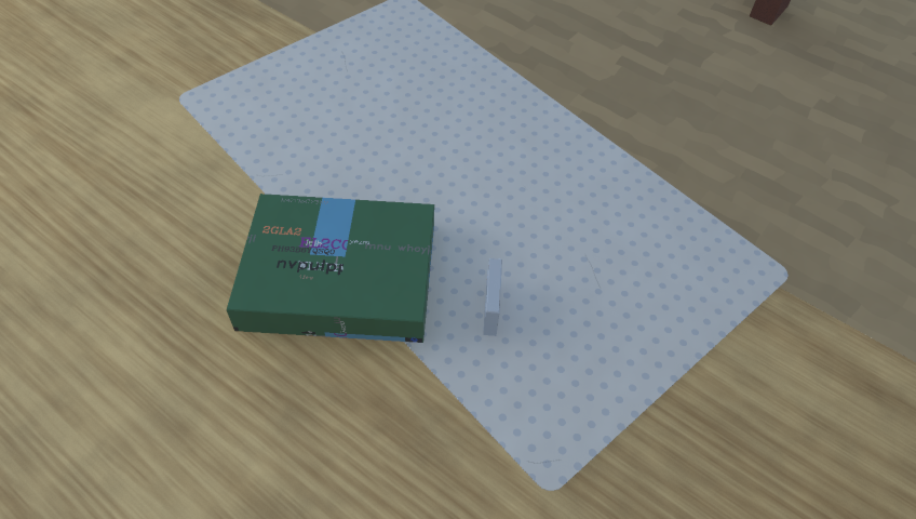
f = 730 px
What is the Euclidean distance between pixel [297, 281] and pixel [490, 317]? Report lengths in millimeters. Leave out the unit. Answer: 162
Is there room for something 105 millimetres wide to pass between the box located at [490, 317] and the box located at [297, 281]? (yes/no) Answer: No.
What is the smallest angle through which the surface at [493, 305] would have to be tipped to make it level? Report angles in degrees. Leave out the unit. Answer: 0
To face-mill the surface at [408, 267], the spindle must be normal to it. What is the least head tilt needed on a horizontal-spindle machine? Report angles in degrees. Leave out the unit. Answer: 90
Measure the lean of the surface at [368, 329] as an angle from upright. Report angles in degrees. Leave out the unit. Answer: 0
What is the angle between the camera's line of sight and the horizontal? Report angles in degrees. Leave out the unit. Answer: 53
